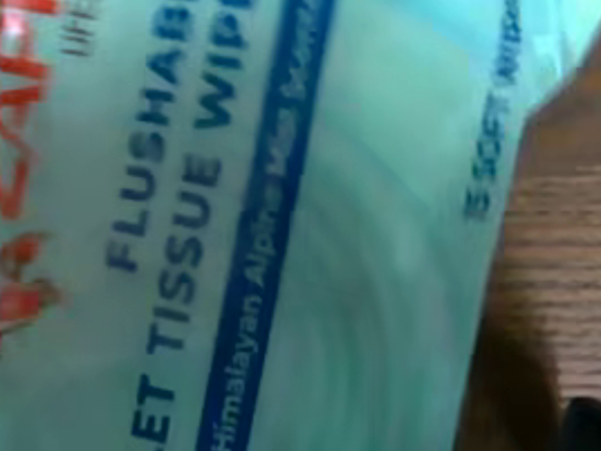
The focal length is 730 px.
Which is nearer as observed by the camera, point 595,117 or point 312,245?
point 312,245

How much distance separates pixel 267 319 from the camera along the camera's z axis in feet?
0.232

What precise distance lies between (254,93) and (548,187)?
0.052 meters

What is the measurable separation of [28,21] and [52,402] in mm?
38

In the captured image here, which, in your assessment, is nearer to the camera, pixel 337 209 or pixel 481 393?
pixel 337 209

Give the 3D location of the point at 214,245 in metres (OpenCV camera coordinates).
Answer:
(-0.008, 0.002, 0.069)

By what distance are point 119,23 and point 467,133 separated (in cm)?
3.4

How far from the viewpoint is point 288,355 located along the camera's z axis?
2.81 inches

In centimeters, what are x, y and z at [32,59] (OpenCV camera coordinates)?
(-2.6, -1.6, 6.8)

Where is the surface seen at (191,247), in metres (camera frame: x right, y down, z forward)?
(-0.011, 0.002, 0.069)

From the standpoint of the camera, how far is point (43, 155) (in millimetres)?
69

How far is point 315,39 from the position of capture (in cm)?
6.7

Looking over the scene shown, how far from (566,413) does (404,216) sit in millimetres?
47

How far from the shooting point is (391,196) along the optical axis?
0.229 feet

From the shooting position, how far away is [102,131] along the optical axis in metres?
0.068

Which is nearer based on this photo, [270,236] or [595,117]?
[270,236]

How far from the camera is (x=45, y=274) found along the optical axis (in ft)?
0.231

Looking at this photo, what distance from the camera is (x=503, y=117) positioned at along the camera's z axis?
0.070 m

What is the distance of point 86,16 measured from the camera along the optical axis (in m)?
0.067

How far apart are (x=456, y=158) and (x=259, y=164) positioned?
0.019 metres
